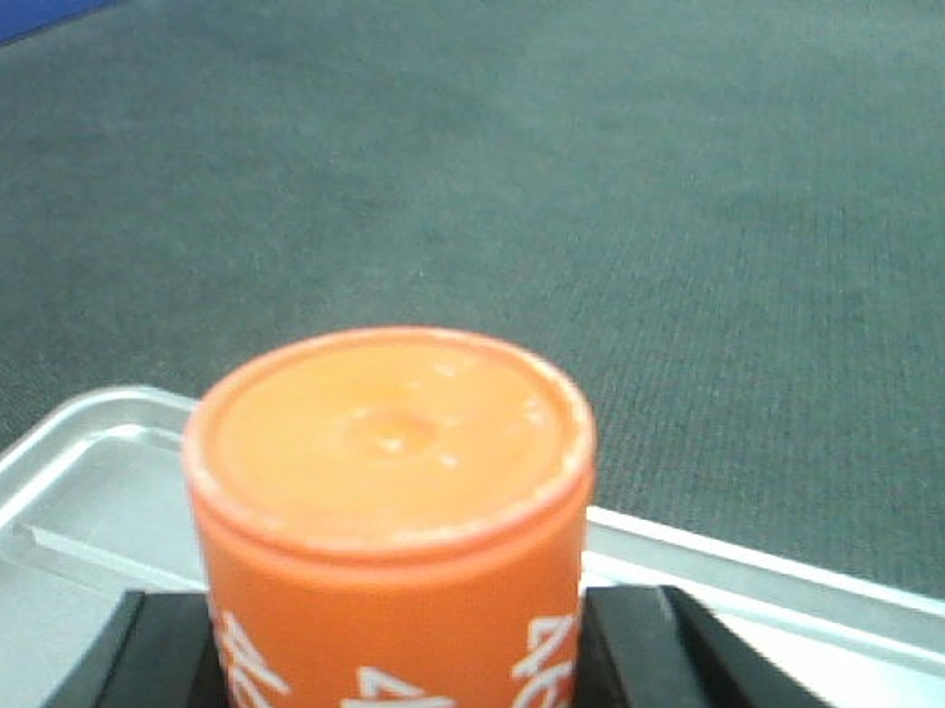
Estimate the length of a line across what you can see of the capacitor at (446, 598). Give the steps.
Real size ≈ 3.6 cm
Edges: (207, 598), (580, 598)
Size in pixels = 580 − 207 = 373 px
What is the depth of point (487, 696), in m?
0.082
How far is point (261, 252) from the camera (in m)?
0.305
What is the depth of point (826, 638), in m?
0.174
